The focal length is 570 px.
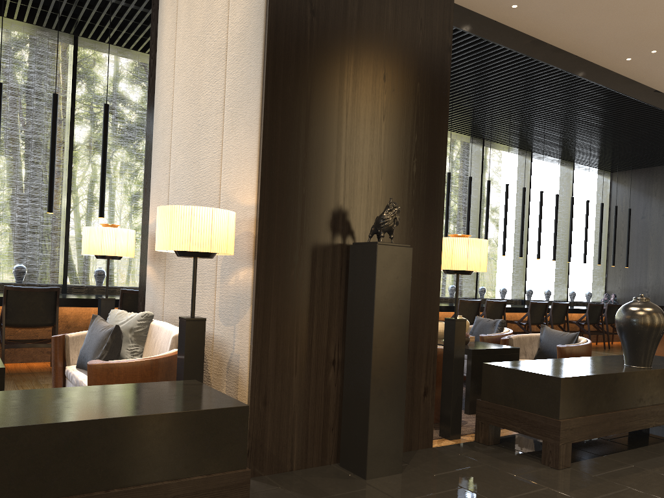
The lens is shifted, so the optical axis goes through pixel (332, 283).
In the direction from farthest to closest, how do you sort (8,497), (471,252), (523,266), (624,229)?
1. (624,229)
2. (523,266)
3. (471,252)
4. (8,497)

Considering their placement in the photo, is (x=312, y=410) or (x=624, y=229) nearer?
(x=312, y=410)

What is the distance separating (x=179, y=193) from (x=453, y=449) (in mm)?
2467

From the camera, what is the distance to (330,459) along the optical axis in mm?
3132

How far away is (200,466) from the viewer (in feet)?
6.79

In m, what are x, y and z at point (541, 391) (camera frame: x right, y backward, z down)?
(1.22, -3.34, 0.63)

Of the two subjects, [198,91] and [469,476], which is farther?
[198,91]

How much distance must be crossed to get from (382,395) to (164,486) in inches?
50.8

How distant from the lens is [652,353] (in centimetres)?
382

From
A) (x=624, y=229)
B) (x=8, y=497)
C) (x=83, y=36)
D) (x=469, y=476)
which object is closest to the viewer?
(x=8, y=497)

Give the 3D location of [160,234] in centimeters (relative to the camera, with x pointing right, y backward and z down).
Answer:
(-80, -268, -23)

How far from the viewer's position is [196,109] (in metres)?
3.73

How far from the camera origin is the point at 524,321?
976 cm

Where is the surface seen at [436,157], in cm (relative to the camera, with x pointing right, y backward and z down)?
(64, -350, -76)

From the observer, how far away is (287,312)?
2.96 m

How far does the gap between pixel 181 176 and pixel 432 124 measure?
1.71 meters

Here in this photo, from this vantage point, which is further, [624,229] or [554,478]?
[624,229]

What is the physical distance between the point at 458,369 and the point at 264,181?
183 centimetres

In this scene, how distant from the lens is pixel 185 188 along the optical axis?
384 centimetres

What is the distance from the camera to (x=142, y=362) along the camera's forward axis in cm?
288

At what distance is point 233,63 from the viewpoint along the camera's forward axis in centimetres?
325

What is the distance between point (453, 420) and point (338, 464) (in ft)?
3.27

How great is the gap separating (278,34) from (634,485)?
2.97 meters
